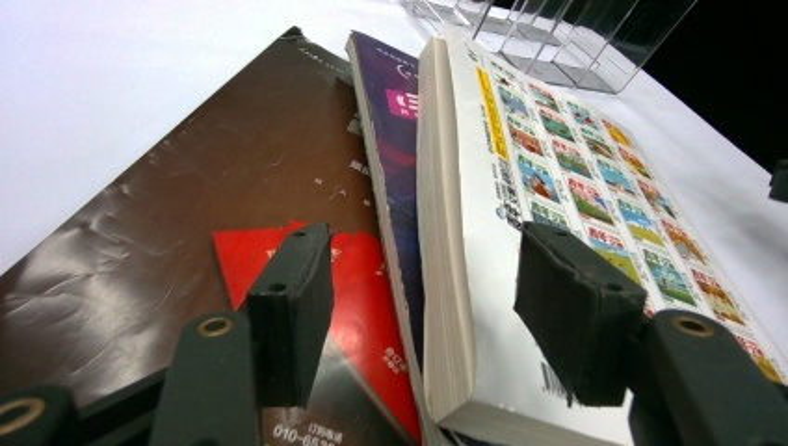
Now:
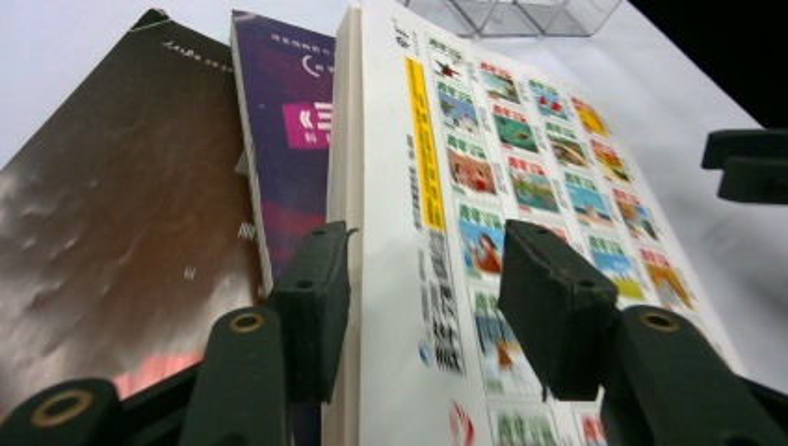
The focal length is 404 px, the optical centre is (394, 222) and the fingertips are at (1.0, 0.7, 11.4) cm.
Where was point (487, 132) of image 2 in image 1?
[536, 123]
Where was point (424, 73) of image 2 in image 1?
[489, 78]
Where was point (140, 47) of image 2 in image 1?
[284, 48]
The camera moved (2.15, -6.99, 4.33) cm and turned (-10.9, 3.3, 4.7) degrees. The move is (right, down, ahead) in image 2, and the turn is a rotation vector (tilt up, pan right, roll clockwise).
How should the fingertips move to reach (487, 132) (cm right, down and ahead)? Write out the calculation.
In image 1: (536, 123)
Lens distortion: small
With the camera's turn undone = (536, 123) rotated by (10.9, -3.3, -4.7) degrees = (507, 28)
Disparity in y = 28 - 132 = -104 px
Pixels from centre = 28 - 222 = -194 px
Depth = (focal length * move down - pixels from centre * move ahead) / disparity = (404 * (-6.99) - (-194) * 4.33) / (-104) = (-2823.96 - (-840.02)) / (-104) = -1983.94 / (-104) = 19.1 cm
Right of the camera = (x - centre x) * depth / focal length = (487 - 394) * 19.1 / 404 = 4.4 cm
Down from the camera = (y - centre y) * depth / focal length = (132 - 222) * 19.1 / 404 = -4.3 cm
From the fingertips = (right, down, depth) - fingertips = (4.4, -4.3, 19.1) - (1.0, 0.7, 11.4) = (3.4, -5.0, 7.7) cm
If I closed now, would that point be between the fingertips? no
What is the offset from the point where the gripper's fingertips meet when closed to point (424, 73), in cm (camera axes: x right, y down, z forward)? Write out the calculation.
In image 1: (489, 78)
Lens distortion: small
With the camera's turn undone = (489, 78) rotated by (10.9, -3.3, -4.7) degrees = (456, -21)
Disparity in y = -21 - 73 = -94 px
Pixels from centre = -21 - 222 = -243 px
Depth = (focal length * move down - pixels from centre * move ahead) / disparity = (404 * (-6.99) - (-243) * 4.33) / (-94) = (-2823.96 - (-1052.19)) / (-94) = -1771.77 / (-94) = 18.8 cm
Right of the camera = (x - centre x) * depth / focal length = (424 - 394) * 18.8 / 404 = 1.4 cm
Down from the camera = (y - centre y) * depth / focal length = (73 - 222) * 18.8 / 404 = -6.9 cm
From the fingertips = (right, down, depth) - fingertips = (1.4, -6.9, 18.8) - (1.0, 0.7, 11.4) = (0.4, -7.6, 7.4) cm
If I closed now, would that point be between the fingertips? no
